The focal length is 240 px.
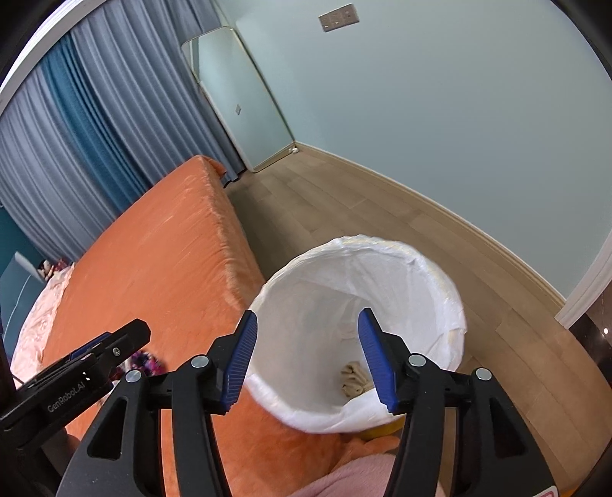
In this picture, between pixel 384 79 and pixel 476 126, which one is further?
pixel 384 79

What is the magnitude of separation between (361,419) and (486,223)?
88.0cm

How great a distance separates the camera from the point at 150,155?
1562 millimetres

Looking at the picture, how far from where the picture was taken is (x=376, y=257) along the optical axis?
0.329 m

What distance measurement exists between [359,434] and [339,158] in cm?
151.6

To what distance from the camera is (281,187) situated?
1.624 meters

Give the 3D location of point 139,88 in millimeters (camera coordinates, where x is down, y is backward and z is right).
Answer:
(-1351, -1168, -1354)

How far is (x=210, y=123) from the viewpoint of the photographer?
1666 millimetres

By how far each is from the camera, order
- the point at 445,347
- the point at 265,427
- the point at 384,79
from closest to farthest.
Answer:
the point at 445,347
the point at 265,427
the point at 384,79

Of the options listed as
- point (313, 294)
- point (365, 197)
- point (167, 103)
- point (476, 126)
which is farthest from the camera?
point (167, 103)

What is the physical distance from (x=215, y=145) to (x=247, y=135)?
0.295 m

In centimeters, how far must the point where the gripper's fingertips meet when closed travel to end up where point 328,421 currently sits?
12.6

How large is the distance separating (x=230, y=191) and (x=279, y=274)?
70.61 inches

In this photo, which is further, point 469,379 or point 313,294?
point 313,294

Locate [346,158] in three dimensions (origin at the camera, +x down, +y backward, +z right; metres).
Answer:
(-0.633, -1.425, 0.250)

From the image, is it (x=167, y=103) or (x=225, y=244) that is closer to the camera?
(x=225, y=244)

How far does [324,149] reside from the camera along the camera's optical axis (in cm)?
163.3

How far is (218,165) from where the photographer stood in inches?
57.37

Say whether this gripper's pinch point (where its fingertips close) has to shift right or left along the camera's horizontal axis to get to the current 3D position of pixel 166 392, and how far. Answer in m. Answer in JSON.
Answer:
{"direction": "left", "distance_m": 0.053}

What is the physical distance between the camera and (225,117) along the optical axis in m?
1.699

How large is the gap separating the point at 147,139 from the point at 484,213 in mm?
2287

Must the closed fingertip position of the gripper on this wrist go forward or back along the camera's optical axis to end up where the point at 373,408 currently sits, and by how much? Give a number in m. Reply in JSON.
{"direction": "forward", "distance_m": 0.047}

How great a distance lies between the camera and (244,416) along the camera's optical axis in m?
0.240

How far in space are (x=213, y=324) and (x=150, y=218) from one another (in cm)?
79.6

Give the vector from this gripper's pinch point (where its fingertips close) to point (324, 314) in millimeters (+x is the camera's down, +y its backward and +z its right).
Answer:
(64, -279, 29)

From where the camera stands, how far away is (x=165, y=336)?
376 millimetres

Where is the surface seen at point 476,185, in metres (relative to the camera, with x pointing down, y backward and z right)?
(-0.253, -0.667, 0.607)
